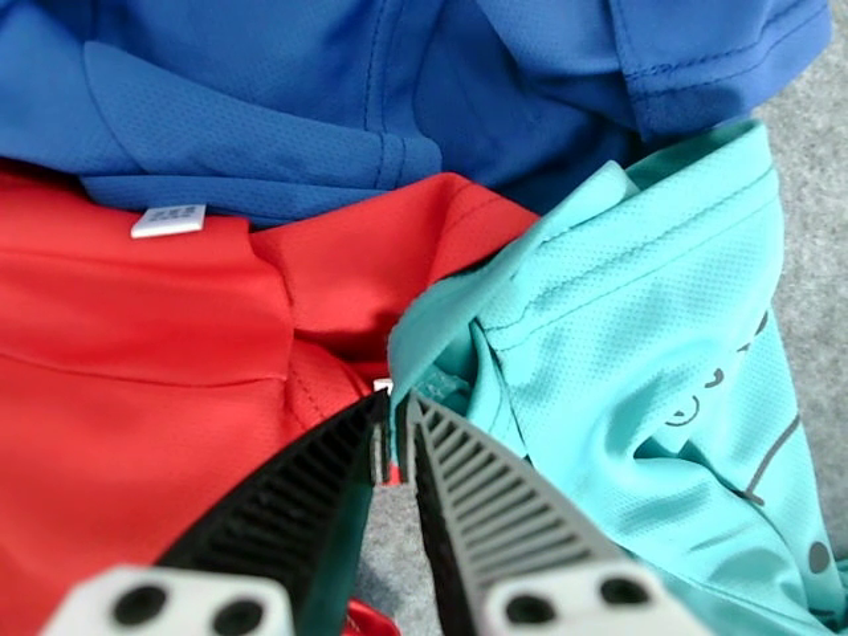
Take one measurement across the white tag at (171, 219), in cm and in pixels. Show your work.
True size ≈ 1.4 cm
Opposite edges: (134, 224), (202, 216)
Size in pixels = √((202 − 134)² + (224 − 216)²) = 68 px
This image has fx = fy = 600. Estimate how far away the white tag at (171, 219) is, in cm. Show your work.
Distance = focal length × true size ÷ size in pixels = 600 × 1.4 ÷ 68 = 12.4 cm
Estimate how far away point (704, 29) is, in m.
0.149
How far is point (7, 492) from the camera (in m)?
0.123
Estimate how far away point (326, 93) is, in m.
0.150
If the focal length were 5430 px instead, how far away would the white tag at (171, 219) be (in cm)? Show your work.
Distance = focal length × true size ÷ size in pixels = 5430 × 1.4 ÷ 68 = 111.8 cm
